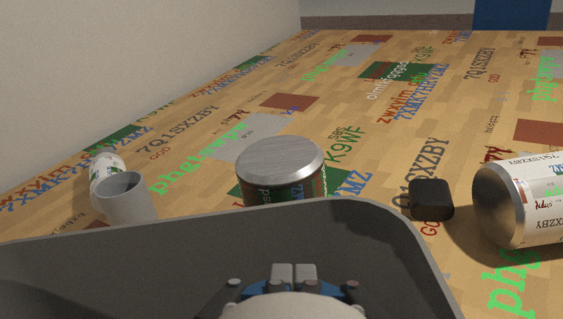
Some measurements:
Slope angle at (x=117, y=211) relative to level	89 degrees
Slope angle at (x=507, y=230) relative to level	90 degrees
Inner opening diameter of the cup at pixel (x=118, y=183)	1.8 inches
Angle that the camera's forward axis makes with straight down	59 degrees
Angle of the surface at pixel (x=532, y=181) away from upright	63 degrees
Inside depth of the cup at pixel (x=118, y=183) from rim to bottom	2.1 inches
